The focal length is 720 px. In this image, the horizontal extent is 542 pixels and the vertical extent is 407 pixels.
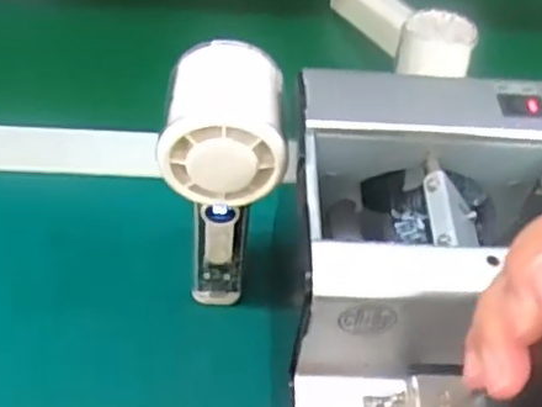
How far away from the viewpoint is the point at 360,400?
302 mm

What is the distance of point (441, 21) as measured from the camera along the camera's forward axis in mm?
536

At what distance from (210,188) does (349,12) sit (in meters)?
0.325

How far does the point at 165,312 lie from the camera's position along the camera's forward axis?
1.381ft

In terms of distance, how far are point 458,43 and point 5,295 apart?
35.8 centimetres

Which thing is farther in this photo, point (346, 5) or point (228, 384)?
point (346, 5)

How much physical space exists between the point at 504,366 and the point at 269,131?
0.147m

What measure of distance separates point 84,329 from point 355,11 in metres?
0.342

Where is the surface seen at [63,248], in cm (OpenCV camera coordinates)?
(-12.6, 2.7, 43.7)

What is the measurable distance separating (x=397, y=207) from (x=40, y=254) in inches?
8.57

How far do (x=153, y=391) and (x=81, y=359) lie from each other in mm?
46

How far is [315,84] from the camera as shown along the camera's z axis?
12.78 inches

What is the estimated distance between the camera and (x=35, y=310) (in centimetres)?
41.4

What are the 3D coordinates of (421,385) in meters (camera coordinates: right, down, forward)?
(0.059, 0.071, 0.282)

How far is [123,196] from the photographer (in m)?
0.463

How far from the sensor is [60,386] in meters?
0.391

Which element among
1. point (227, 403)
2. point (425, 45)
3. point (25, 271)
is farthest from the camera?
point (425, 45)

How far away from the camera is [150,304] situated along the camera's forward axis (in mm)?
423

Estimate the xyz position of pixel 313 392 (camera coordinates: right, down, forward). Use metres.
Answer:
(0.018, 0.080, 0.303)

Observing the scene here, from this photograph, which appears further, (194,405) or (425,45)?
(425,45)

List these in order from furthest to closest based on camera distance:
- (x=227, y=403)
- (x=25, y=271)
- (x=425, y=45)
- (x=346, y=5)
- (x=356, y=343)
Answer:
(x=346, y=5), (x=425, y=45), (x=25, y=271), (x=227, y=403), (x=356, y=343)

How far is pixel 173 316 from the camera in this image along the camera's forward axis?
41.9 centimetres

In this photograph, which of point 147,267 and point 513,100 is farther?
point 147,267
